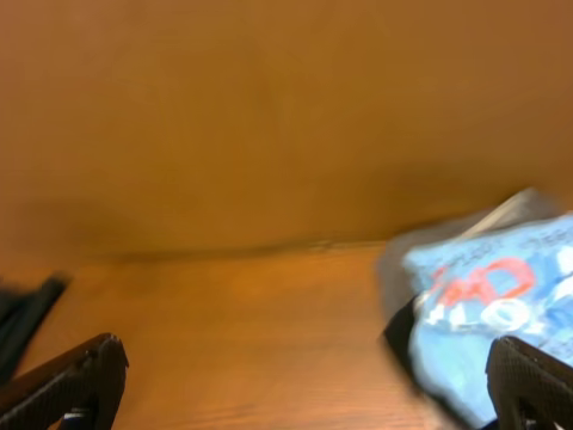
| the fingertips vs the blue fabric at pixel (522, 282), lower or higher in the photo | lower |
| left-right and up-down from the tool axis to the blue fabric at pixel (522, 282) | 10in right, then 7in down |
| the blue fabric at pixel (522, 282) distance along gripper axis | 12in |
